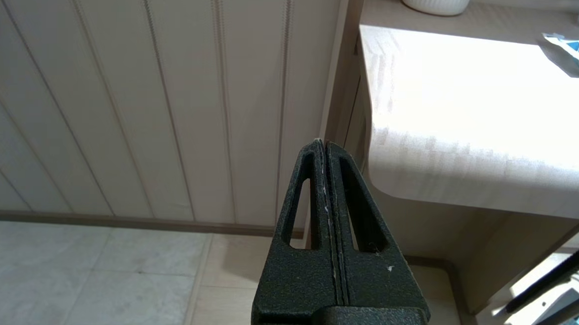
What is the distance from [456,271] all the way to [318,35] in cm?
83.2

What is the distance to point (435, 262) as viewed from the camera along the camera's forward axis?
101.5cm

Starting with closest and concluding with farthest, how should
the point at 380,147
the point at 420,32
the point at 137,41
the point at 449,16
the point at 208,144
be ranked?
the point at 380,147, the point at 420,32, the point at 449,16, the point at 137,41, the point at 208,144

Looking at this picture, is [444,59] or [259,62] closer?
[444,59]

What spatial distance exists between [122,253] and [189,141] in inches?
19.29

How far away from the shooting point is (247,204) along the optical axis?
1.05 meters

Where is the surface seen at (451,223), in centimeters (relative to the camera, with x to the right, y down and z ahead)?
(45.1, 17.0, 89.0)

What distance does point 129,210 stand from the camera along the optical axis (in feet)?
3.63

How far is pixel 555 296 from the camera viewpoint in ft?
2.96

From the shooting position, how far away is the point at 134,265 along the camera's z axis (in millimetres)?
1032

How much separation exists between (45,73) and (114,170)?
32.4 cm

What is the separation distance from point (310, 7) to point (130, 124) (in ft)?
1.76

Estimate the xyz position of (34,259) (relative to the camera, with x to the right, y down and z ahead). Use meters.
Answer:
(-0.809, 0.309, 1.035)

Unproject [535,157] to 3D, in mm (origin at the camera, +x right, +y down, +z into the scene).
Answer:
(198, -4, 255)

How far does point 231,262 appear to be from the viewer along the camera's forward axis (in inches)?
41.24

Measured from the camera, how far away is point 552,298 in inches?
35.38

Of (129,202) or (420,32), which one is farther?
(129,202)

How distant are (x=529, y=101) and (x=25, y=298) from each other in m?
1.28

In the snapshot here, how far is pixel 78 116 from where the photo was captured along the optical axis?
0.82 meters

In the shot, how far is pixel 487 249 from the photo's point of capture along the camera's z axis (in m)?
0.88

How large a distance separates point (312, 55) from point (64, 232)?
3.383 feet

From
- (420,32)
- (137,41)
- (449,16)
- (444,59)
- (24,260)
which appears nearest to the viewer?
(444,59)

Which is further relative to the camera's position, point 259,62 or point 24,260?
point 24,260
